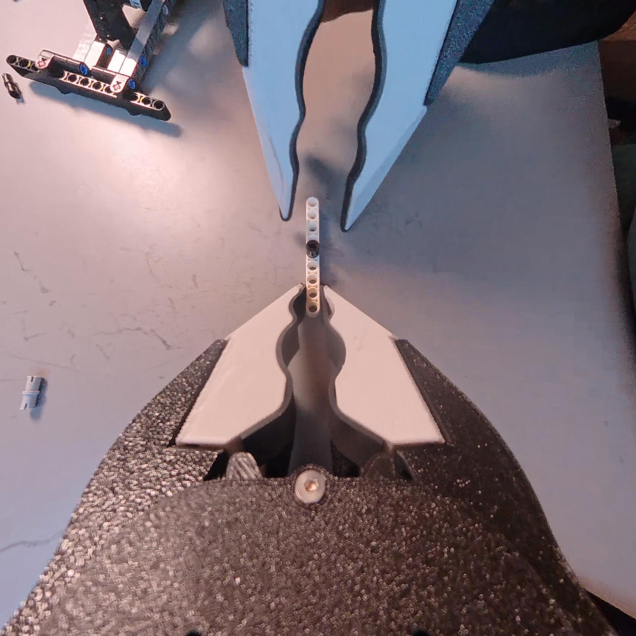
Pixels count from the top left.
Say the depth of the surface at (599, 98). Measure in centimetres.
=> 19.5 cm
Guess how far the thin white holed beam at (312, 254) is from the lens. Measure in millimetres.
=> 149 mm
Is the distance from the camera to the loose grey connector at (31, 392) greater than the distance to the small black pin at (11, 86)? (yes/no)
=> No
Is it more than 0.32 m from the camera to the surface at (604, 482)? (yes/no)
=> No
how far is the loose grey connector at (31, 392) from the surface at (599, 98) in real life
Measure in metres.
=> 0.404 m
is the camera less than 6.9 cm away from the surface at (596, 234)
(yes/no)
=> No
